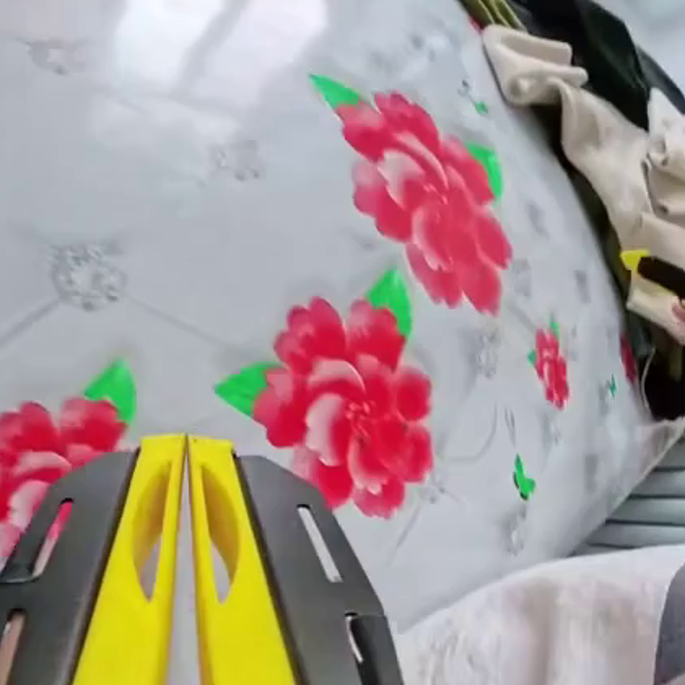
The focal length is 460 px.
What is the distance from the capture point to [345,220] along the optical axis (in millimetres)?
340

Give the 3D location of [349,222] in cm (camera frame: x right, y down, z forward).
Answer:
(0.7, -8.8, 34.2)

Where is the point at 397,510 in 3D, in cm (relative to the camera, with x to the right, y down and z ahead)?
(4.1, 11.0, 30.1)

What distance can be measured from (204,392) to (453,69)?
557mm

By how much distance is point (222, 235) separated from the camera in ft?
0.883

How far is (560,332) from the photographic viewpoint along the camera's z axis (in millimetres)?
535

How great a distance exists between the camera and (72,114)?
0.737ft

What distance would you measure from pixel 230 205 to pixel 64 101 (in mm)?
120

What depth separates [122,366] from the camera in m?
0.211

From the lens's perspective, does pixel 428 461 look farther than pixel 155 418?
Yes

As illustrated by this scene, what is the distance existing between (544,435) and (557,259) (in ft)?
0.807

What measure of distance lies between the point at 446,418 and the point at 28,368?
0.955 ft

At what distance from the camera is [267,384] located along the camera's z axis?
10.34 inches

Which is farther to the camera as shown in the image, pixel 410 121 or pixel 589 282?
pixel 589 282

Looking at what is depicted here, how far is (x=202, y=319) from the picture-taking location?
246 millimetres

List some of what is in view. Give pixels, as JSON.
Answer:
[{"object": "beige knitted sweater", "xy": [676, 199]}]

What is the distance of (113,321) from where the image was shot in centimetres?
21.3
